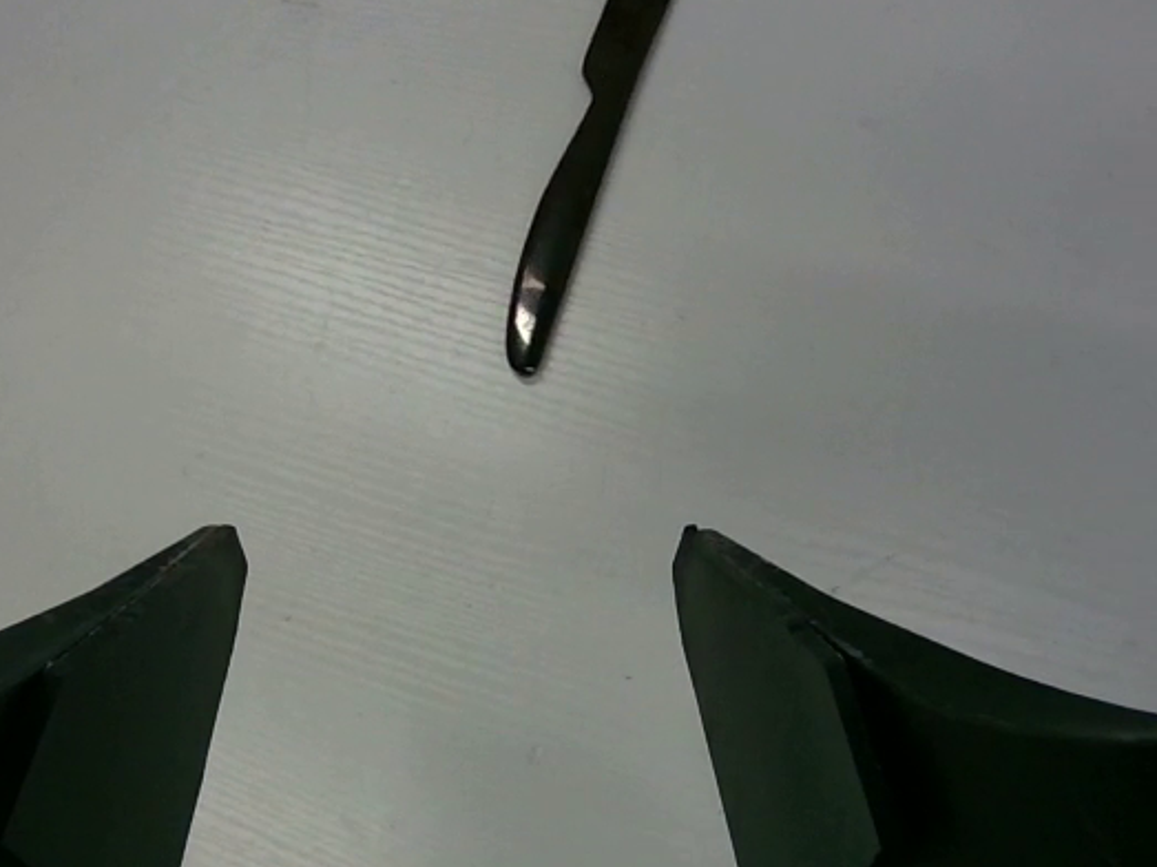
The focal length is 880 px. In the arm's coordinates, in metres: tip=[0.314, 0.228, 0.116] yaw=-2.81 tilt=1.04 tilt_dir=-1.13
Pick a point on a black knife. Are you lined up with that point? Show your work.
Black knife: at (589, 142)
Going straight down, the gripper lands at: (531, 560)
Gap right in the image ≈ 0.022 m
Gap up in the image ≈ 0.130 m
Image right, in the arm's axes = (cos(yaw), sin(yaw)) = (cos(-2.81), sin(-2.81)) = (-0.946, -0.326)
Image up, in the arm's axes = (-sin(yaw), cos(yaw)) = (0.326, -0.946)
Move = gap right · image right + gap up · image up = 0.022 · (-0.946, -0.326) + 0.130 · (0.326, -0.946) = (0.022, -0.130) m
New position = tip + move = (0.314, 0.228) + (0.022, -0.130) = (0.336, 0.098) m
Length of the move = √(0.022² + (-0.130)²) = 0.132 m
Lined up (within 0.02 m)? 0.132 ≥ 0.02, so no
